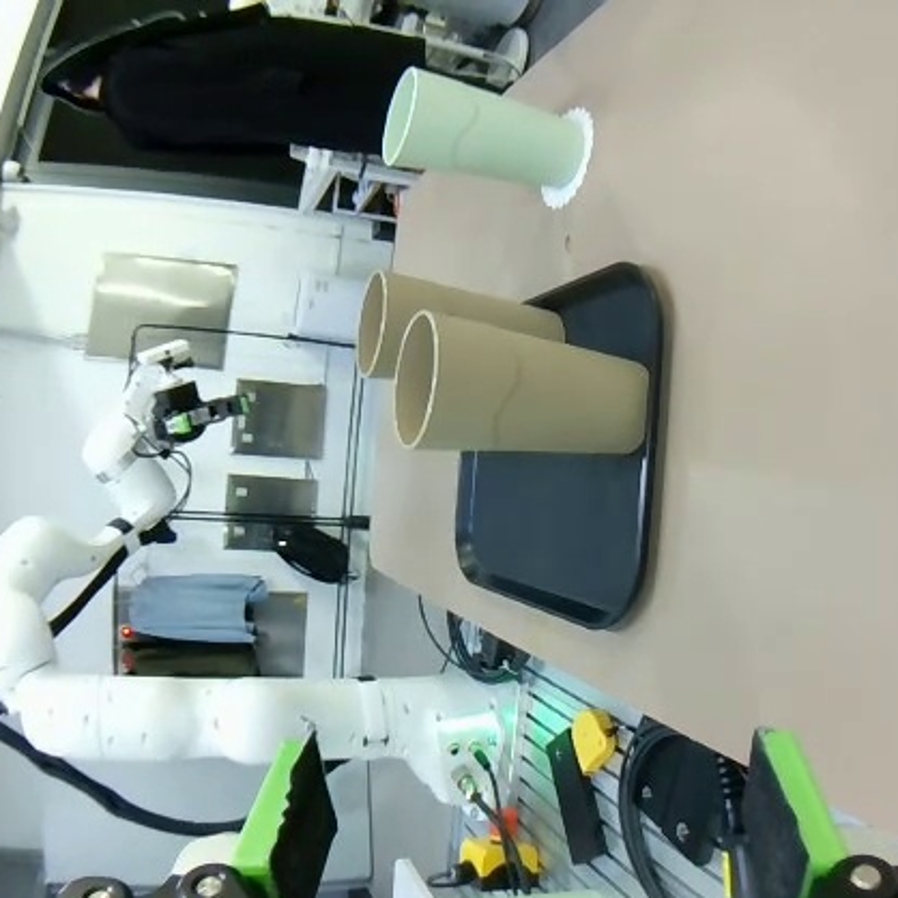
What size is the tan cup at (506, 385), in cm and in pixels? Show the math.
True size ≈ 16.5 cm
Edges: (396, 378), (645, 394)
Size in pixels = √((645 - 396)² + (394 - 378)²) = 250 px
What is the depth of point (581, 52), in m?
0.625
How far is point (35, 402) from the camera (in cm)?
368.9
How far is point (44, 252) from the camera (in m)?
3.628
